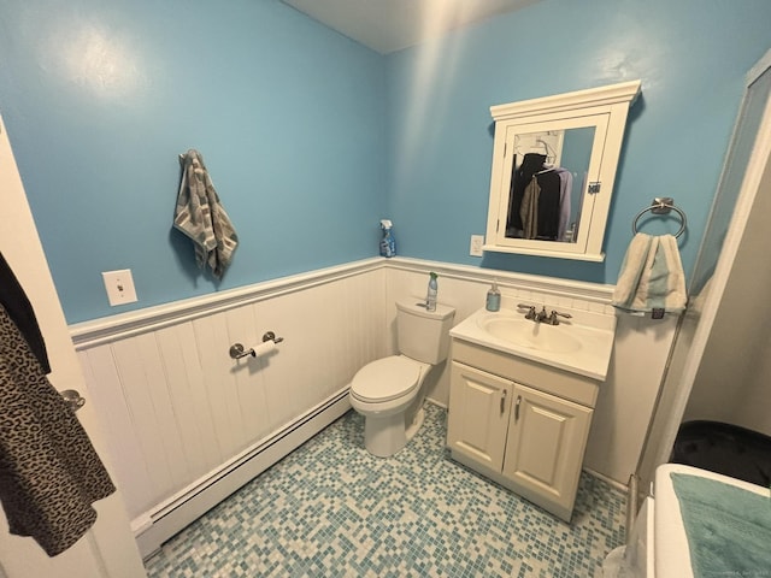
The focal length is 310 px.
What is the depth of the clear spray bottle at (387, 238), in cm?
210.1
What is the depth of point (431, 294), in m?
1.863
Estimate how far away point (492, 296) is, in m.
1.673
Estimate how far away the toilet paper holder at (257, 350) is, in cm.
141.8
